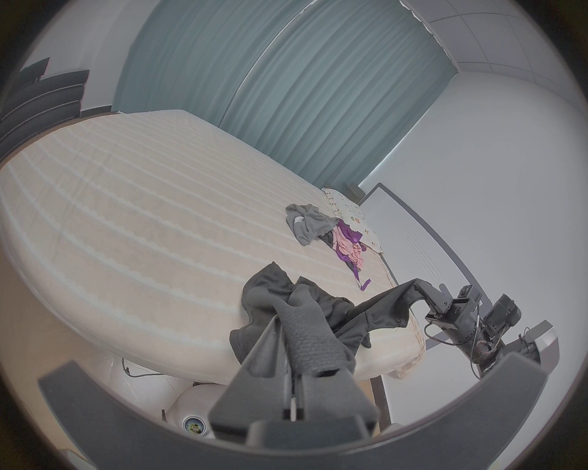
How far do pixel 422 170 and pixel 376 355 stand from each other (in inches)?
58.79

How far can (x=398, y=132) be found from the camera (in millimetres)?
1428

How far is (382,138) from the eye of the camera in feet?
4.895

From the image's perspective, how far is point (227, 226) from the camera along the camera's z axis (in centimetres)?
44.7

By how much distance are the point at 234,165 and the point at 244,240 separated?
20.44 inches

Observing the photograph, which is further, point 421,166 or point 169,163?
point 421,166

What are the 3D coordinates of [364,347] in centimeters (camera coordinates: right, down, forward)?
(22.9, 36.5, 42.0)

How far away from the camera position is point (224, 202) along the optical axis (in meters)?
0.509

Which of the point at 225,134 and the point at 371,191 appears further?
the point at 371,191

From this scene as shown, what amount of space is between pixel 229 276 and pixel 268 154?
1.550 m

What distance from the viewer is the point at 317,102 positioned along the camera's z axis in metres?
1.256

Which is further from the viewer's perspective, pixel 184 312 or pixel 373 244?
pixel 373 244

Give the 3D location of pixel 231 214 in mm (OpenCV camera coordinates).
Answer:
(-200, -65, 489)

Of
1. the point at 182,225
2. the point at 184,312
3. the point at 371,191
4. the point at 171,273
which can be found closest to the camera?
the point at 184,312

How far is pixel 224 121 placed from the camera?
1.294m

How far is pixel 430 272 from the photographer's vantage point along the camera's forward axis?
79.4cm

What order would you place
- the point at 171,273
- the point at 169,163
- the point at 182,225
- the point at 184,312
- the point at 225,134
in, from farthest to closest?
the point at 225,134, the point at 169,163, the point at 182,225, the point at 171,273, the point at 184,312

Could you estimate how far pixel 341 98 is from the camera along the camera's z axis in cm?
122.6

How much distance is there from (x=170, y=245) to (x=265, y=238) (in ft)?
0.932

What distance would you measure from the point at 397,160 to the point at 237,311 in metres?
1.943

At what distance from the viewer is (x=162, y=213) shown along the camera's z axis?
0.325m

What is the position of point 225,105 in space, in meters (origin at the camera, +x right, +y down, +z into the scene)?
(-0.661, -1.255, 1.194)

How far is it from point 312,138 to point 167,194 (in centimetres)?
153.3
